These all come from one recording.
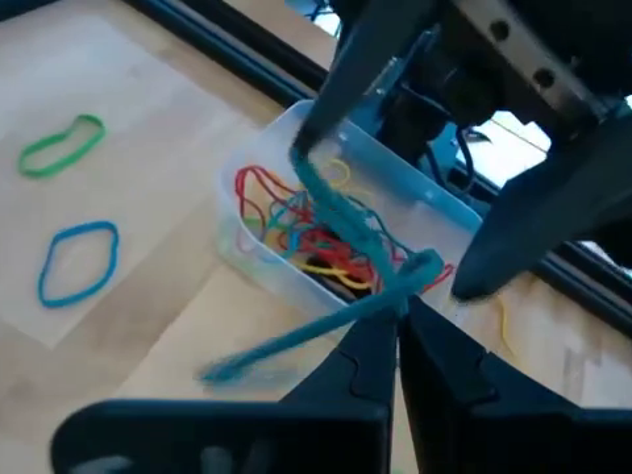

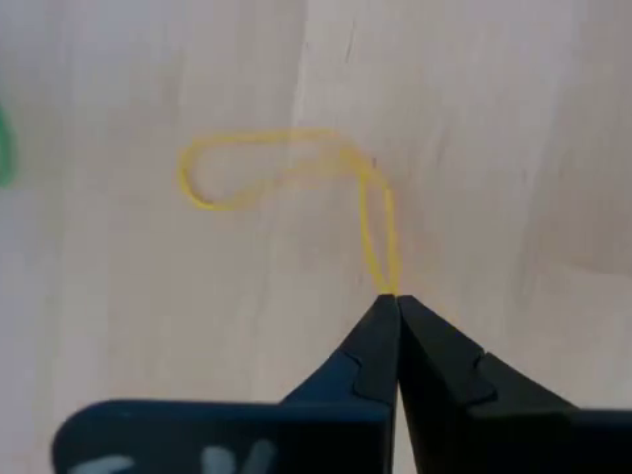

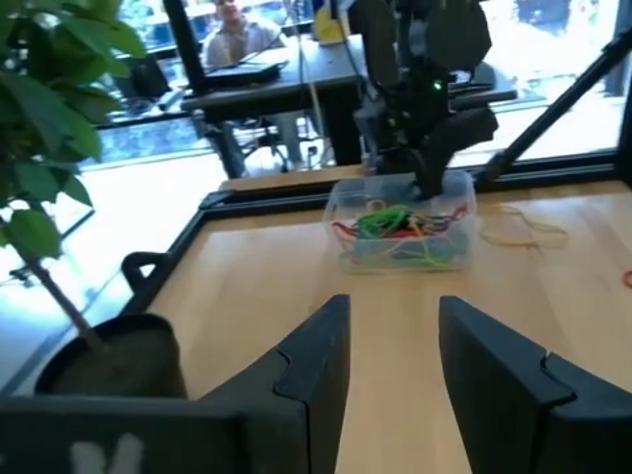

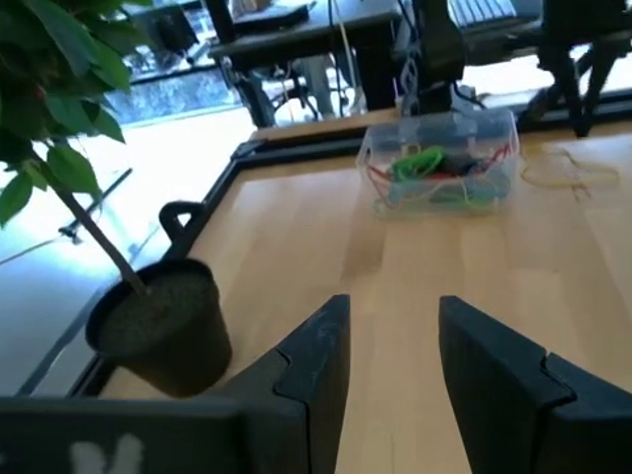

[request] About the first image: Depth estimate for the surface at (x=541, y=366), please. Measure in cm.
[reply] 39.5 cm
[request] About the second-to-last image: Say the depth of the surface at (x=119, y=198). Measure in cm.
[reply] 350.5 cm
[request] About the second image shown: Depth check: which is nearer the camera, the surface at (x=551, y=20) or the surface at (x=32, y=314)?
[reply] the surface at (x=551, y=20)
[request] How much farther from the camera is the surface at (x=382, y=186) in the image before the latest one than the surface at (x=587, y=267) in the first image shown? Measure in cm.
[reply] 19.7 cm
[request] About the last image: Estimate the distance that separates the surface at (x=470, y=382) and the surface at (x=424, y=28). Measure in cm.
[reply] 59.7 cm
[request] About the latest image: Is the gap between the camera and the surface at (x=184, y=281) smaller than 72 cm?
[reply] yes
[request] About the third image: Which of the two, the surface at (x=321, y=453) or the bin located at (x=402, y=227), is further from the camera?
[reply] the bin located at (x=402, y=227)
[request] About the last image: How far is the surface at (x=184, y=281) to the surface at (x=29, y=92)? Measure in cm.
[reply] 25.0 cm
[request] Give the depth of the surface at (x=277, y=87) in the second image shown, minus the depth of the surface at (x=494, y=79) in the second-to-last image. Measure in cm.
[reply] -80.2 cm
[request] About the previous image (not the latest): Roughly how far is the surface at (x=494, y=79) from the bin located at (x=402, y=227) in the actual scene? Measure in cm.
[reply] 58.5 cm
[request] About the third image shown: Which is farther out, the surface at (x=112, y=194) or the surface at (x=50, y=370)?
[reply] the surface at (x=112, y=194)
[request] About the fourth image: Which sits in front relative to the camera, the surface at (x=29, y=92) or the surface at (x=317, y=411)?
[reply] the surface at (x=317, y=411)
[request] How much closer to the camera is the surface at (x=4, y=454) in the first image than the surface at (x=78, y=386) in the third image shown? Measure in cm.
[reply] 15.0 cm
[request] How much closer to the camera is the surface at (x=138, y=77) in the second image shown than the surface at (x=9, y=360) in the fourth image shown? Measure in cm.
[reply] 180.0 cm
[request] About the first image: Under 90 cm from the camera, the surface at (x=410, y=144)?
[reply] yes
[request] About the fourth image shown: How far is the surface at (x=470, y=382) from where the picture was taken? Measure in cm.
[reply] 8.1 cm
